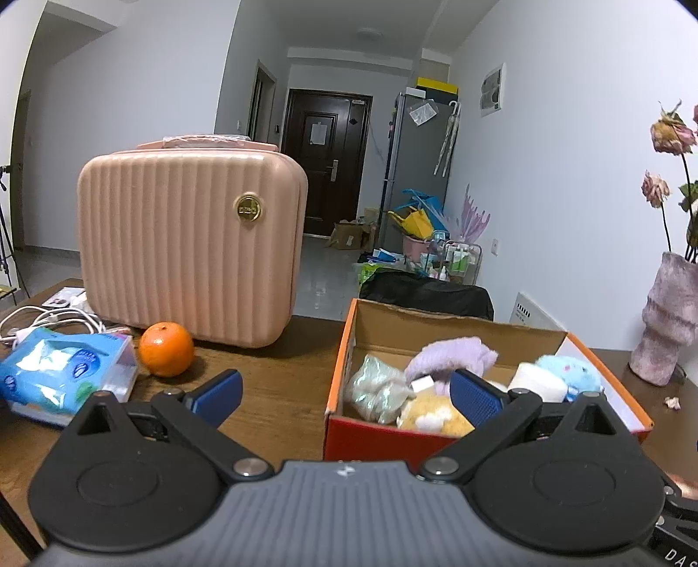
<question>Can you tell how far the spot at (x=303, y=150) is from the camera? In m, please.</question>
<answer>Roughly 4.32 metres from the viewpoint.</answer>
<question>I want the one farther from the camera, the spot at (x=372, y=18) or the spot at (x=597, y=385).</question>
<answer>Farther: the spot at (x=372, y=18)</answer>
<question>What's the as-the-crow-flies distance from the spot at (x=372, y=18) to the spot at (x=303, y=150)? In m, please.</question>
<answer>It's about 2.20 metres.</answer>
